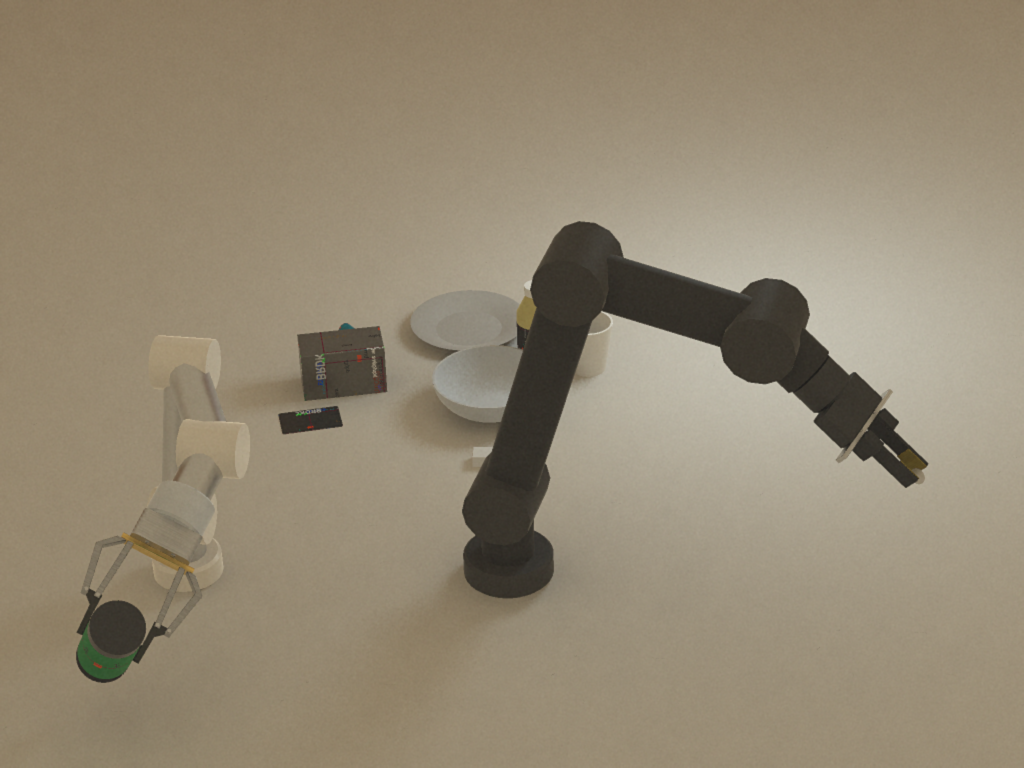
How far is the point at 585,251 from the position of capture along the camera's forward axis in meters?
2.604

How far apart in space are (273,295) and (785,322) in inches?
45.10

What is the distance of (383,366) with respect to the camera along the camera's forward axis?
3250 mm

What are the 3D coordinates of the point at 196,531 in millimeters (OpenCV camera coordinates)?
(-372, 174, 2684)

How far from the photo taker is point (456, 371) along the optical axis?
10.713ft

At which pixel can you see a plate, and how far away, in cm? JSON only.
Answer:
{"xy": [466, 319], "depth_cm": 343.2}

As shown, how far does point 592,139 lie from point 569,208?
252 millimetres

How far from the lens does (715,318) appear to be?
102.81 inches

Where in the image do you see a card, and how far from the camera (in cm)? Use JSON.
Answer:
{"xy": [310, 420], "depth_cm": 321.7}

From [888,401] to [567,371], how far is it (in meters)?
0.706

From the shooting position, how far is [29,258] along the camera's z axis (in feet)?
11.915

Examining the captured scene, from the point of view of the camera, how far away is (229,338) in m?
3.411

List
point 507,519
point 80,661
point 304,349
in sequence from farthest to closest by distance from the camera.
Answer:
point 304,349, point 507,519, point 80,661

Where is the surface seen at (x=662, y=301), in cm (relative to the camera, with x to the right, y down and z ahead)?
(17.2, -9.5, 261.1)

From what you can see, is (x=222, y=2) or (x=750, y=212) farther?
(x=222, y=2)

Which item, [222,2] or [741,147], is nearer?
[741,147]

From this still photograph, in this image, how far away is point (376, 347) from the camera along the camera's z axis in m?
3.236

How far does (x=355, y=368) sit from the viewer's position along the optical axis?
324.5cm

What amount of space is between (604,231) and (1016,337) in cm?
95.8
